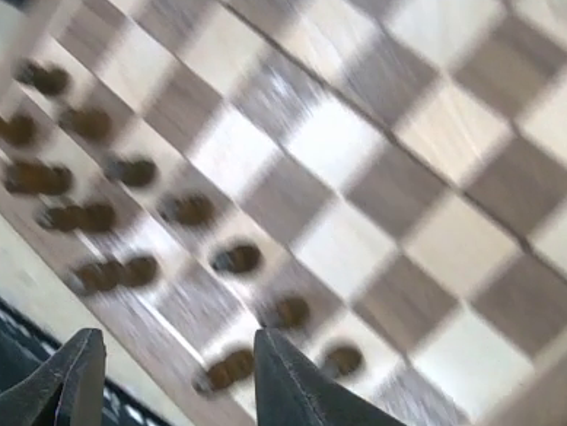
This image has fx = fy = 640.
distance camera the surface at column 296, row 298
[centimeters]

around 25.5cm

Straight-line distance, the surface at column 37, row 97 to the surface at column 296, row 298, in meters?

around 0.157m

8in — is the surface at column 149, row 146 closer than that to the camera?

no

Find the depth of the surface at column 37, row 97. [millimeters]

around 296mm

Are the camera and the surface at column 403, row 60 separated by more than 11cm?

yes

